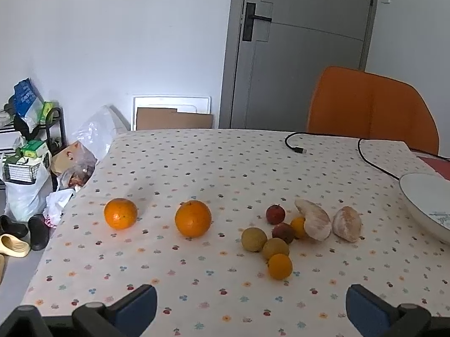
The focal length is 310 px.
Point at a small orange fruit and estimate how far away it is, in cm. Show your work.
Pixel: (194, 216)
Edges: (176, 227), (209, 210)
Size in the image = √((209 − 176)² + (227 − 210)²) = 37 px
Physical size ≈ 4.2 cm
Distance from the camera = focal length × physical size ÷ size in the image = 310 × 4.2 ÷ 37 = 35.2 cm
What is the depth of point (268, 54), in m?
1.648
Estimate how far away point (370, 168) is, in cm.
59.1
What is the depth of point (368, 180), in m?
0.544
